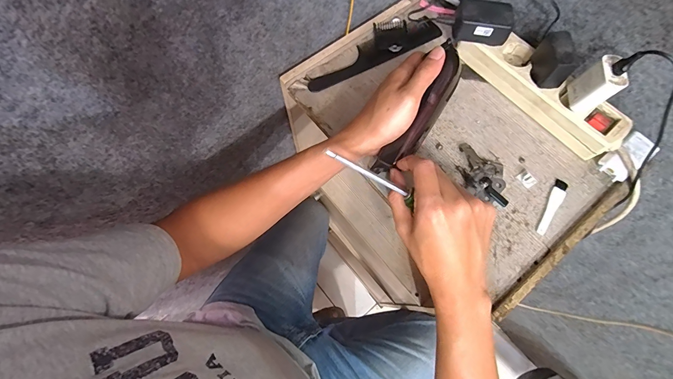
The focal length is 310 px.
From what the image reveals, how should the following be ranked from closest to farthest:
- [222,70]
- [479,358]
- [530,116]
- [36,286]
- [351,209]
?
[36,286], [479,358], [222,70], [530,116], [351,209]

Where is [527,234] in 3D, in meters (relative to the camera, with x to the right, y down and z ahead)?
(0.225, 0.053, 0.367)

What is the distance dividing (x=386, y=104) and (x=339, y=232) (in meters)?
0.634

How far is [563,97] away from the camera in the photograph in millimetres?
397

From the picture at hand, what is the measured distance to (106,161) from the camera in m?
0.353

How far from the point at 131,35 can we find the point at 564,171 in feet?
1.620

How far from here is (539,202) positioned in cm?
38.1

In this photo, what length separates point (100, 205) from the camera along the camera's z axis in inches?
15.62

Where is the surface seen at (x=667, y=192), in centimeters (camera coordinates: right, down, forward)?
(43.7, 0.5, 41.1)

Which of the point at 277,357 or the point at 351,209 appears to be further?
the point at 351,209

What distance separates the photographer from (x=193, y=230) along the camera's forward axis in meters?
0.377

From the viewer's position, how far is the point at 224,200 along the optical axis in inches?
14.69

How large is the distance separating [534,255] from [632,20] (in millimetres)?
271

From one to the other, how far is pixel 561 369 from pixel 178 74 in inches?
49.32

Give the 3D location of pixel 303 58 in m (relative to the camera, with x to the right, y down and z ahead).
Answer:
(-0.046, -0.185, 0.439)

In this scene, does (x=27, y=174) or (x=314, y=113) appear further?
(x=314, y=113)

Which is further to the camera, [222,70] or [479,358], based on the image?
[222,70]

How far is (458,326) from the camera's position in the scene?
0.300 metres

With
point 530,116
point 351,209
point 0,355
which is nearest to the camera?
point 0,355

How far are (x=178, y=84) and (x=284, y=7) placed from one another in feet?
0.478

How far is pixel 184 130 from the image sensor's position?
39.5 centimetres

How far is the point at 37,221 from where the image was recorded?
0.348 metres

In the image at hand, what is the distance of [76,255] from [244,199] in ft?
0.527
